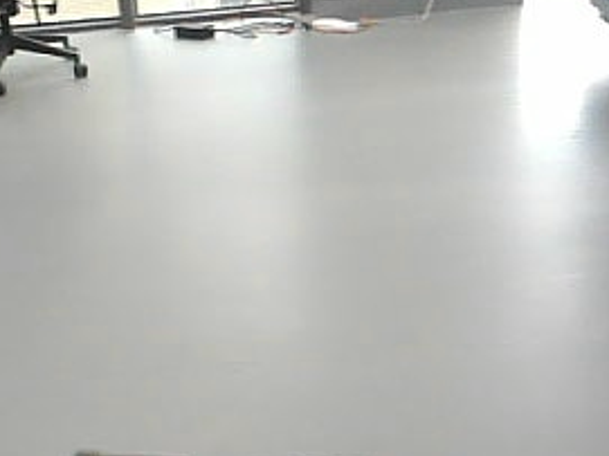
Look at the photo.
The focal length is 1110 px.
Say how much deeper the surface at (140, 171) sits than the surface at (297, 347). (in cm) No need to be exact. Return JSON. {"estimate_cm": 110}
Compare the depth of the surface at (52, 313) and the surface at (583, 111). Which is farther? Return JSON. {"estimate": "surface at (583, 111)"}
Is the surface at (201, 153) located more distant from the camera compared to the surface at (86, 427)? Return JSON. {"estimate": true}
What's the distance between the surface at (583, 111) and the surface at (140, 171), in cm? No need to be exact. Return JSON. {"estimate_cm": 136}
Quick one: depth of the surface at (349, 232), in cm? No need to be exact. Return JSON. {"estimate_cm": 275}
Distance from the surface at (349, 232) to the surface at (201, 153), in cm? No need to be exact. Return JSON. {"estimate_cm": 81}
